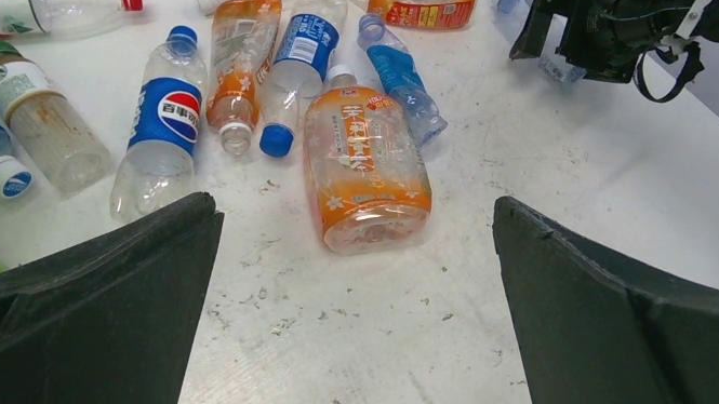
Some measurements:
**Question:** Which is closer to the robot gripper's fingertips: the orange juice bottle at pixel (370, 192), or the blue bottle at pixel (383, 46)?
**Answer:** The orange juice bottle

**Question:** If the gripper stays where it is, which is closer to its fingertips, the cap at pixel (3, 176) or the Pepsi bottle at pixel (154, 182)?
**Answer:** The Pepsi bottle

